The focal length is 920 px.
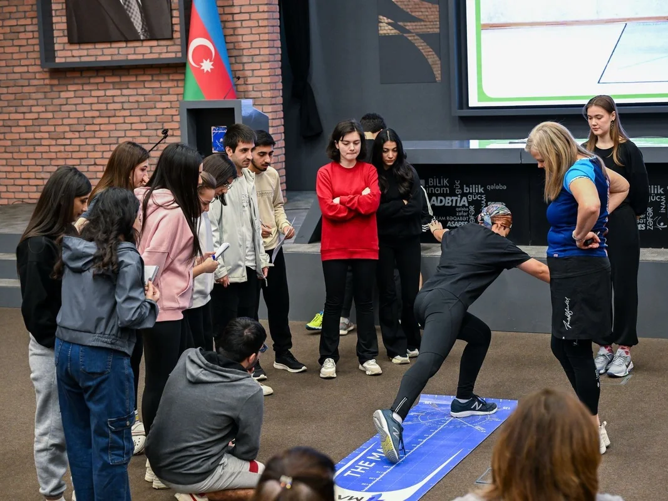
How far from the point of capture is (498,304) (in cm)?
653

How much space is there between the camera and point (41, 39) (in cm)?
931

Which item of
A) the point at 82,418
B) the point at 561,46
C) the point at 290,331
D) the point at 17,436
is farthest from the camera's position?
the point at 561,46

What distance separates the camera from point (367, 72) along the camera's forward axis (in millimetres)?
9496

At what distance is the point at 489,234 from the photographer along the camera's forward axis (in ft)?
14.5

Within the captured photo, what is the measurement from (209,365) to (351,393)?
5.94 feet

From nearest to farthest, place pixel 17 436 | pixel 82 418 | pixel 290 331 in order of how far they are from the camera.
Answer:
pixel 82 418, pixel 17 436, pixel 290 331

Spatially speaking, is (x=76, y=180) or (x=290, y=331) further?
(x=290, y=331)

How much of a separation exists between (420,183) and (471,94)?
3.29 m

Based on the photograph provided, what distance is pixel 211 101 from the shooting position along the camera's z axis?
738 cm

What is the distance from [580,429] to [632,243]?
12.6 feet

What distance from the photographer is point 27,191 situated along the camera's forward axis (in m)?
9.94

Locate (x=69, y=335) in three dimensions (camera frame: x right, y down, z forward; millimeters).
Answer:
(-938, 300, 3284)

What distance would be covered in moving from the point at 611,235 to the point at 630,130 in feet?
11.7

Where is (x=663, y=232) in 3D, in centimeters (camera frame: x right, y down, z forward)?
(232, -13, 647)

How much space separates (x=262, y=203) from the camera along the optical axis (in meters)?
5.56

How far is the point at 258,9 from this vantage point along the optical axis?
342 inches

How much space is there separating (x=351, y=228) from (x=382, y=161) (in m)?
0.49

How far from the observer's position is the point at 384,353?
20.0 ft

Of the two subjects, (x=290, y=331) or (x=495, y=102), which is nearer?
(x=290, y=331)

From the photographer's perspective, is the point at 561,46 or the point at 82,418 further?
the point at 561,46

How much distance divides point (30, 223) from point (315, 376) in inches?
99.2

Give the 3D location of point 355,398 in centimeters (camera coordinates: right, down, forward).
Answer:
(12, 84, 521)
